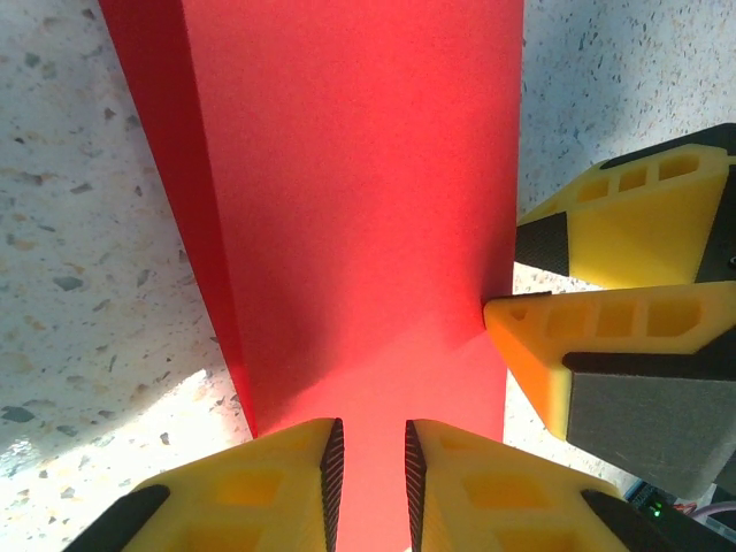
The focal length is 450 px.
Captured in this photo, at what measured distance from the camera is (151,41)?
7.1 centimetres

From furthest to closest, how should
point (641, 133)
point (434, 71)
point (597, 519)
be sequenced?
point (641, 133), point (434, 71), point (597, 519)

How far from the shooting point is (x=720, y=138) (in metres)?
0.127

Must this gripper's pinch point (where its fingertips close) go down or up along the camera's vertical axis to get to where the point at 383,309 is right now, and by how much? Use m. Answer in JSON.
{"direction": "up", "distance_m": 0.026}

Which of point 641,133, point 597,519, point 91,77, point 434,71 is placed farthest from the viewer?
point 641,133

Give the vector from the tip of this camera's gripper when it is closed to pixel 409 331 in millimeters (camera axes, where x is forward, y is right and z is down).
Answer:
(23, 10, -20)

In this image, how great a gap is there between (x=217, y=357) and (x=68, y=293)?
34 mm

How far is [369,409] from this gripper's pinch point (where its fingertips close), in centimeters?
2.3

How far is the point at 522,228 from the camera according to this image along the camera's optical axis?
15.5 centimetres

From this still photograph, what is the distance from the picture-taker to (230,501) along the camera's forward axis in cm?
6.5

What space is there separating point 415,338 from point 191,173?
0.225 ft

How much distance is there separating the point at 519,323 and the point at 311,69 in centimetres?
8.3

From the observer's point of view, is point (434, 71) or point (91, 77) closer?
point (91, 77)

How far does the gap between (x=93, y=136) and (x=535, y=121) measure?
0.135 meters

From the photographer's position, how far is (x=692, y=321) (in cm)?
9.8

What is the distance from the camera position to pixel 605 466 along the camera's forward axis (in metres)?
0.306

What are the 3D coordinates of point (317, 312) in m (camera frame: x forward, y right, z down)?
(0.097, -0.011, 0.008)

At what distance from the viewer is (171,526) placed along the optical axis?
0.178 ft

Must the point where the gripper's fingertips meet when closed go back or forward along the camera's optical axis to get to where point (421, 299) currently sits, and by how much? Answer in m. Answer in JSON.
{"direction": "forward", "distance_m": 0.023}

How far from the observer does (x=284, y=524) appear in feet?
0.178

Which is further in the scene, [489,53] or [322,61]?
[489,53]

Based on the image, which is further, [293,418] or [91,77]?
[293,418]

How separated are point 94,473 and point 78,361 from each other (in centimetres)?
2.7

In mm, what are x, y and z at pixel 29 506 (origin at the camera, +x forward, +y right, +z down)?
(89, -68, 46)

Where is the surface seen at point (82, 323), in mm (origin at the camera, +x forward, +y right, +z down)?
(86, -55, 9)

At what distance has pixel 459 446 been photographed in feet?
0.246
